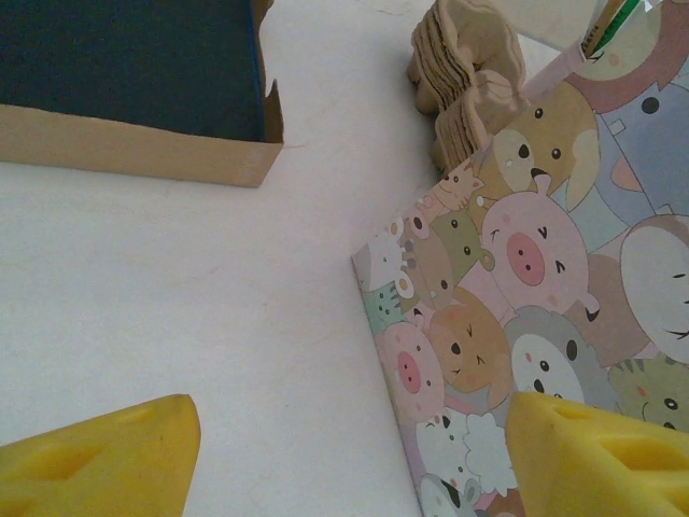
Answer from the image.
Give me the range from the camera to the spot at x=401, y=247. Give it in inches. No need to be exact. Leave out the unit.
12

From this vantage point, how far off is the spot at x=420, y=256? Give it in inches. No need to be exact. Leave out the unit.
11

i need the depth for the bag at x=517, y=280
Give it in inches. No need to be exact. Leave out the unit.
8

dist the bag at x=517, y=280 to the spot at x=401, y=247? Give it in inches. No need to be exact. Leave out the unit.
4

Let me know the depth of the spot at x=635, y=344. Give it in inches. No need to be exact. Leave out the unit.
7

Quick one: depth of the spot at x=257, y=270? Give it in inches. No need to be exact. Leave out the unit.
12

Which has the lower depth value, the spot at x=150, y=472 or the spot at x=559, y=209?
spot at x=150, y=472

